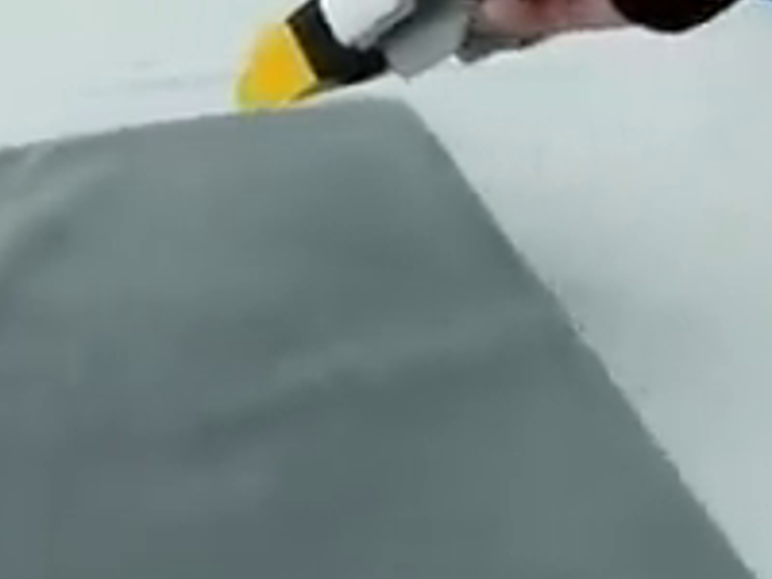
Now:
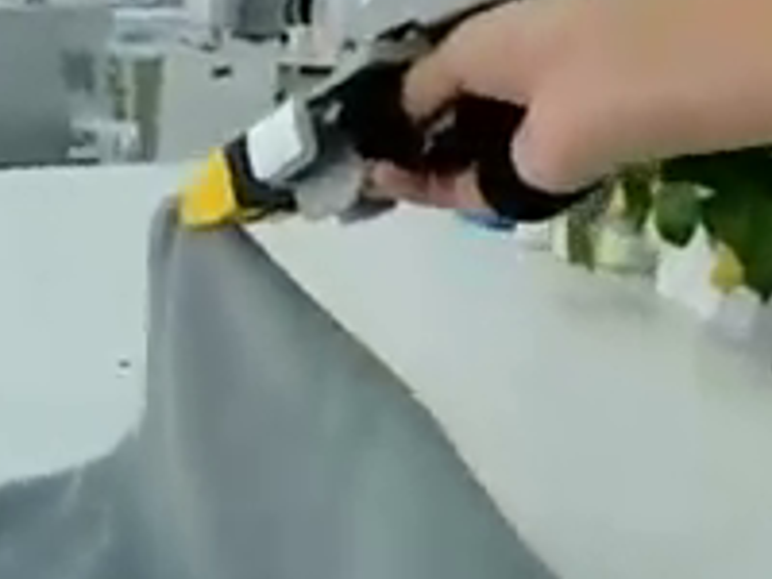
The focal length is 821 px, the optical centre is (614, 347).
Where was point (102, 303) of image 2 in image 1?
hidden
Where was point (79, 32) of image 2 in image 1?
out of view
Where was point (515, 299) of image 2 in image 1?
out of view
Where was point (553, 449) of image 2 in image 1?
out of view
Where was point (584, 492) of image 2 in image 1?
out of view
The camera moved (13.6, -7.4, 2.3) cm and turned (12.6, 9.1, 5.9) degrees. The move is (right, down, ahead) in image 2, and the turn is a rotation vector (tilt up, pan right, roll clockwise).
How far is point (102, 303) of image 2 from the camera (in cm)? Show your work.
Same point in image 1: hidden, so can't triangulate
Depth by eye ~ 54.3 cm
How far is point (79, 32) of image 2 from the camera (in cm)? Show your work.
Same point in image 1: out of view, so can't triangulate
Depth by eye ~ 192.8 cm
